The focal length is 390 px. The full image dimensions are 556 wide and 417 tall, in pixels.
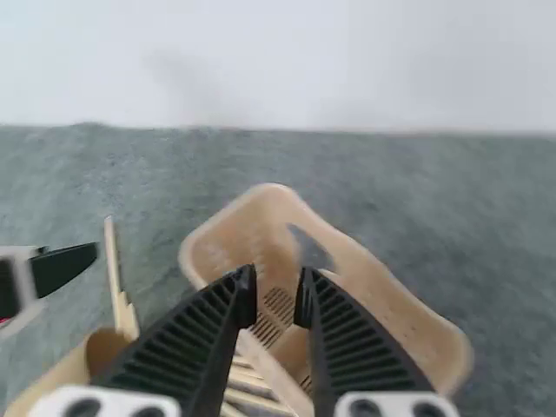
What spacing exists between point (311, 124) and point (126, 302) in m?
0.28

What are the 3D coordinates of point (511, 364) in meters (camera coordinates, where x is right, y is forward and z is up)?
(0.183, 0.319, -0.126)

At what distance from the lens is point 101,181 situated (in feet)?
1.53

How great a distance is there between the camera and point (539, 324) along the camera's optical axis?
1.104 feet

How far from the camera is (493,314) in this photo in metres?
0.34

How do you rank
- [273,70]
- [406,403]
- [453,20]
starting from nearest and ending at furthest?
[406,403] → [453,20] → [273,70]

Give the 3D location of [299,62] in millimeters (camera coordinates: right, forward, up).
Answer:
(14, 405, 151)

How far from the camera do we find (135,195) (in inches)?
17.76

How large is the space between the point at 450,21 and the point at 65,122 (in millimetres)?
473

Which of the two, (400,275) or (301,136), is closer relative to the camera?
(400,275)

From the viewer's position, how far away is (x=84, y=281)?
0.41 m

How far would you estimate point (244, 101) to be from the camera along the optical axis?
458mm

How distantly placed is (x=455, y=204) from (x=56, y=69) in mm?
465

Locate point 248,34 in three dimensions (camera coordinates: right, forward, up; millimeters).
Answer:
(-36, 382, 170)

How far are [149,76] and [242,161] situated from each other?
139 millimetres

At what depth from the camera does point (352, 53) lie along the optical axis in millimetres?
387

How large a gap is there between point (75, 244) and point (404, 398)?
43.2 cm

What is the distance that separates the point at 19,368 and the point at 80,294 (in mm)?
84

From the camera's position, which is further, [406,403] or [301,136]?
[301,136]

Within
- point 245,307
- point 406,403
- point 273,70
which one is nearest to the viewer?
point 406,403

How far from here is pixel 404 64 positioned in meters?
0.39

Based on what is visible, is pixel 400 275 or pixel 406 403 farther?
pixel 400 275

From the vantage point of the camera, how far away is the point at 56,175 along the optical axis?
0.48 meters
